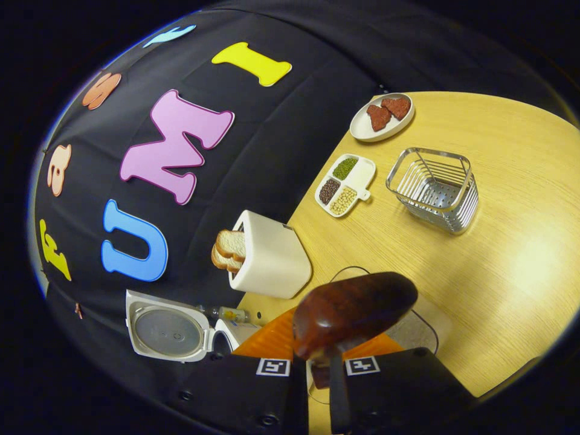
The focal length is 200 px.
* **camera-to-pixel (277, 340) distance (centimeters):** 8.6
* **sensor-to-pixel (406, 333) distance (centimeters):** 17.1
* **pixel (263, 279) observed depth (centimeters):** 38.1
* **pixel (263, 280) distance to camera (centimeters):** 38.2
